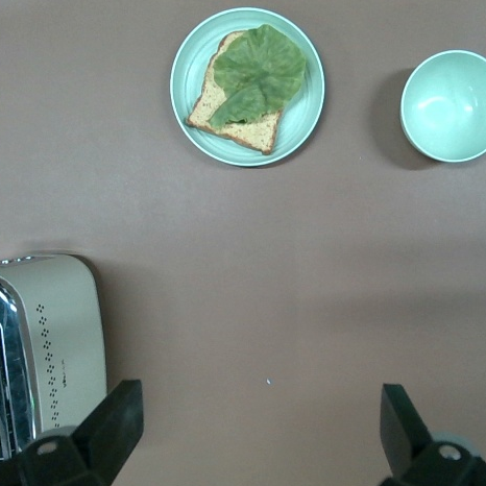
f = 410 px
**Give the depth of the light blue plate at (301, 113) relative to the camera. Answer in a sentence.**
From where the picture was taken, the light blue plate at (301, 113) is about 53.6 cm away.

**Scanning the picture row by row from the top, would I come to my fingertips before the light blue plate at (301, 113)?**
No.

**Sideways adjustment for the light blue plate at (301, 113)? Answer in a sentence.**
The left/right displacement of the light blue plate at (301, 113) relative to the tool tip is 2.8 cm right.

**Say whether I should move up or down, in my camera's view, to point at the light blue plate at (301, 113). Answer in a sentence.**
For the jaws to point directly at the light blue plate at (301, 113), the camera frame direction is up.

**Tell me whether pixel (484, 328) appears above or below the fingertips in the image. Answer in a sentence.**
In the image, pixel (484, 328) is above the fingertips.

